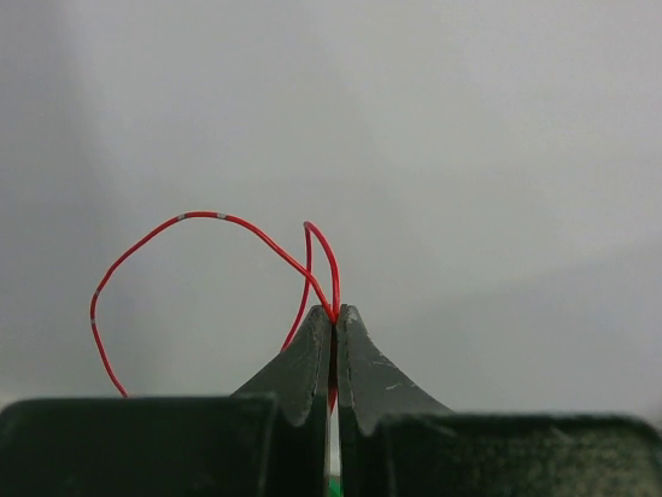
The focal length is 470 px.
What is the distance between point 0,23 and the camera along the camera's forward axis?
421 millimetres

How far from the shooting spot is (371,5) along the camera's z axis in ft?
1.449

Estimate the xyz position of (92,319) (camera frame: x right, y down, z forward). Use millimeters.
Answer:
(-312, 92, 611)

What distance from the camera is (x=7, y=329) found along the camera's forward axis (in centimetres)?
61.2

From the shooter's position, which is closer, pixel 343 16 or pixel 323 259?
pixel 343 16

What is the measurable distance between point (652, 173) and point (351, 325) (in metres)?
0.595

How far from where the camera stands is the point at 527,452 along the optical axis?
0.031 m

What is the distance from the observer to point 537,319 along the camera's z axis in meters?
0.685

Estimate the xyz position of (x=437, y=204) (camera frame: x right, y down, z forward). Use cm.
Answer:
(12.6, -5.2, 56.2)

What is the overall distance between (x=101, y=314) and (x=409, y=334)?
42.1cm

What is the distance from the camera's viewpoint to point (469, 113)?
504 mm

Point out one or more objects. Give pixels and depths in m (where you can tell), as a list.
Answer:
- plain gray wall [482, 111]: 0.505 m
- red cable [187, 216]

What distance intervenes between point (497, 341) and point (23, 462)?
29.02 inches

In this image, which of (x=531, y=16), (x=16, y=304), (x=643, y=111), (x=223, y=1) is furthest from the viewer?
(x=16, y=304)

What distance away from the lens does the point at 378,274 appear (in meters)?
0.612

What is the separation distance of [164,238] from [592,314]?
0.610 m

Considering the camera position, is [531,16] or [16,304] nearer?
[531,16]

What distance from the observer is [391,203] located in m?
0.556
